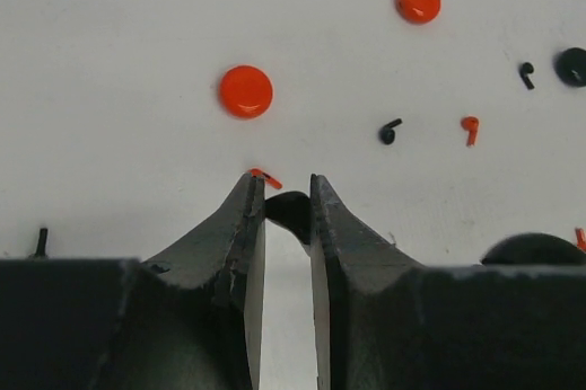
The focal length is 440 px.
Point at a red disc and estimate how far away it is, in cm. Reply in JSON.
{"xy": [246, 88], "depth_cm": 39.6}
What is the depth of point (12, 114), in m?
0.354
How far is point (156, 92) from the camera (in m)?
0.390
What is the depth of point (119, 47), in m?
0.392
